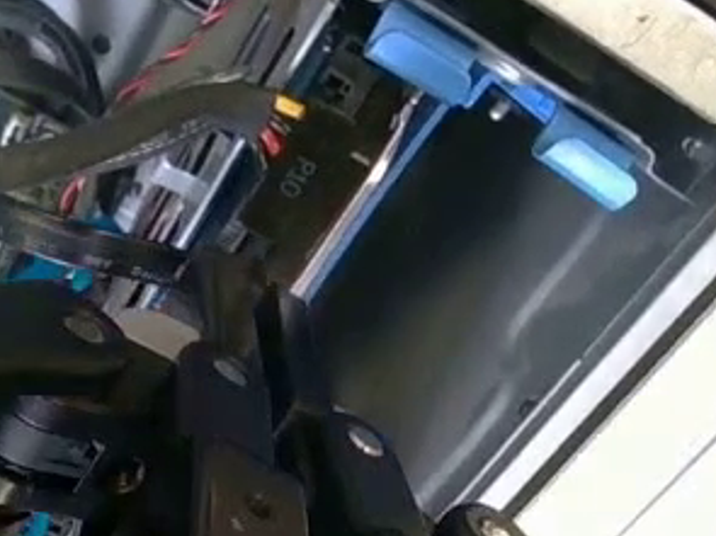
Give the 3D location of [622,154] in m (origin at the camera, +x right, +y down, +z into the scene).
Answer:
(0.041, -0.018, 0.162)

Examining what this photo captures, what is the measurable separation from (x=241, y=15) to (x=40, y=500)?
0.120m

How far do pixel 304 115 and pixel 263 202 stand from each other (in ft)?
0.057

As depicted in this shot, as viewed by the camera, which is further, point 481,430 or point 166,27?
point 166,27

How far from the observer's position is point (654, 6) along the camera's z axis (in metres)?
0.141

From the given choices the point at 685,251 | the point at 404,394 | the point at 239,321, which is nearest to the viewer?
the point at 239,321

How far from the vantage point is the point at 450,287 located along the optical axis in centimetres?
24.0

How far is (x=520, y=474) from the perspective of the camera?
17.5cm

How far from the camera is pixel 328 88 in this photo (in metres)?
0.159

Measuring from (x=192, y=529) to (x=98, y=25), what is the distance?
9.13 inches

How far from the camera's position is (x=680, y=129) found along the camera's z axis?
159mm

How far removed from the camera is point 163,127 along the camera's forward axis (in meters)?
0.142

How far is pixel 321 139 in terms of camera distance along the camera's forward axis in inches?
6.30

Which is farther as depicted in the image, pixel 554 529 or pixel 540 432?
pixel 554 529

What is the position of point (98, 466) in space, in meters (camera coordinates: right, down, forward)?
(-0.030, 0.023, 0.108)

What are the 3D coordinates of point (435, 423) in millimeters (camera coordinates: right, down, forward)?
(16, 34, 210)

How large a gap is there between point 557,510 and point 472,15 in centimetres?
26.6

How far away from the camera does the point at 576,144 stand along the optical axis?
0.157 m

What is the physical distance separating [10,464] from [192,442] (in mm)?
24

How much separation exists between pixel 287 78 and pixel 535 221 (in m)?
0.081

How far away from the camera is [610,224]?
0.189 meters

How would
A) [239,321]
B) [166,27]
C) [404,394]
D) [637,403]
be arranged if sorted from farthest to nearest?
[637,403] > [166,27] > [404,394] > [239,321]

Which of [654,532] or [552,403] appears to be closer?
[552,403]
